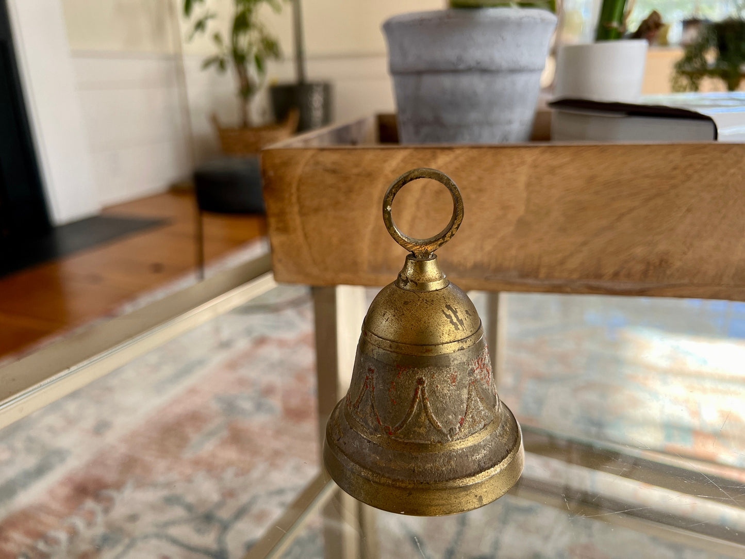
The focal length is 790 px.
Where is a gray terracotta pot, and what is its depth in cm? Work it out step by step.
Position in the image: (468, 73)
Edge pixels: (396, 89), (547, 52)
Size in the image = sqrt((547 - 396)^2 + (89 - 52)^2) = 155 px
Real size ≈ 12.0 cm
Depth = focal length * real size / size in the image = 790 * 12.0 / 155 = 61.2 cm
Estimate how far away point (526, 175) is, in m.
0.559
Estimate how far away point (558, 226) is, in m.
0.565
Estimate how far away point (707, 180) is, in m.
0.550
